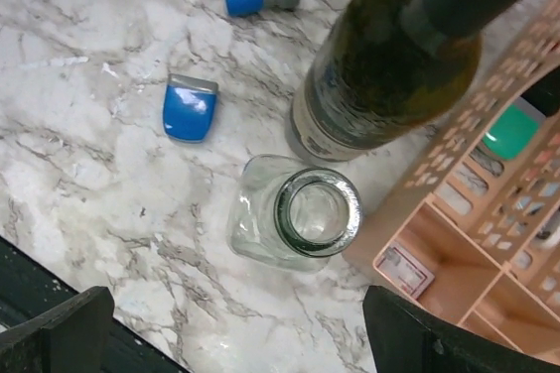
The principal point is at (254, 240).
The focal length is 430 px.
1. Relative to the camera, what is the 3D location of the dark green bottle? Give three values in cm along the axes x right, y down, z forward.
(6.1, -7.5, 19.3)
